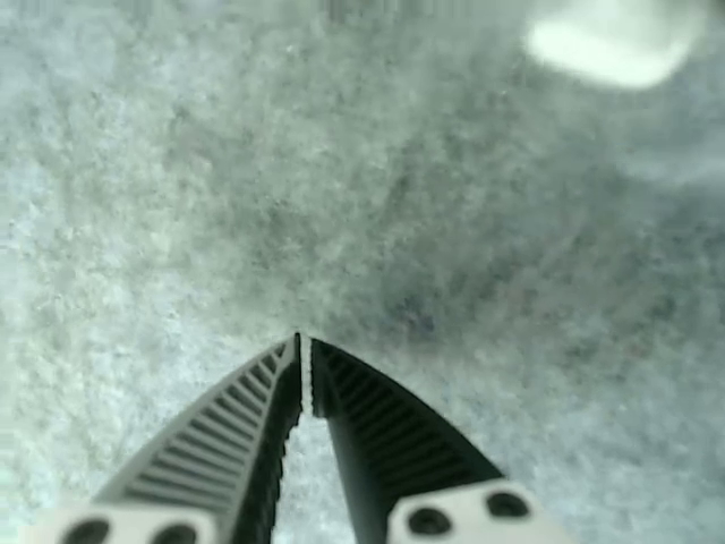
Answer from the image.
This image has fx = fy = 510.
> Would the spot at (181, 70) be more than 16 centimetres from the camera in this shot? (Y/N)
N
> Find the distance between the spot at (497, 421) and the camera.
12 centimetres
> What's the distance from my viewpoint to the spot at (480, 253)?
11 centimetres
